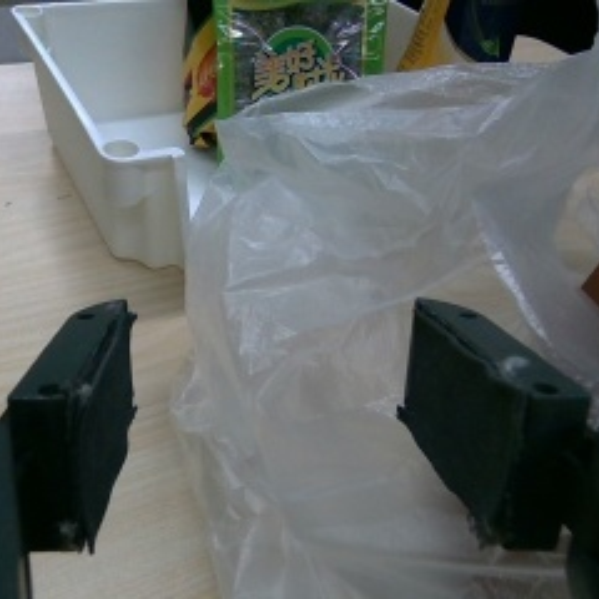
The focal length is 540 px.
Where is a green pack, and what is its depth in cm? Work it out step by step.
Location: (295, 43)
Edge pixels: (218, 59), (380, 59)
Size in the image = 380 - 218 = 162 px
Real size ≈ 10.1 cm
Distance from the camera = focal length * real size / size in the image = 540 * 10.1 / 162 = 33.7 cm
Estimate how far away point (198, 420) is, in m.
0.22
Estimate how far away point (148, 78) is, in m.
0.39
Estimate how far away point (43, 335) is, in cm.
25.7
